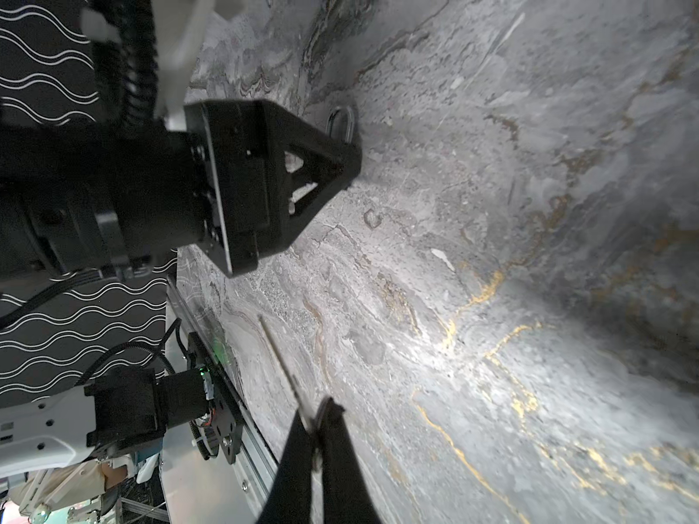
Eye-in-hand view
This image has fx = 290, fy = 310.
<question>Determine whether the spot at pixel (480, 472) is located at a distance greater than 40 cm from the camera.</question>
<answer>No</answer>
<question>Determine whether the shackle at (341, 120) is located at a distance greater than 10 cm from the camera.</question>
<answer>Yes</answer>
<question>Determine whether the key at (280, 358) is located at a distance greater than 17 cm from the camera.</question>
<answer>Yes</answer>
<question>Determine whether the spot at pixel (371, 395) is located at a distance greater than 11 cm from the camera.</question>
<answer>Yes</answer>
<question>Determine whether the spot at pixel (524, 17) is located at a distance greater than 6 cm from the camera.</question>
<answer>Yes</answer>
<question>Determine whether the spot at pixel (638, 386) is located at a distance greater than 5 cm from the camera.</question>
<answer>Yes</answer>
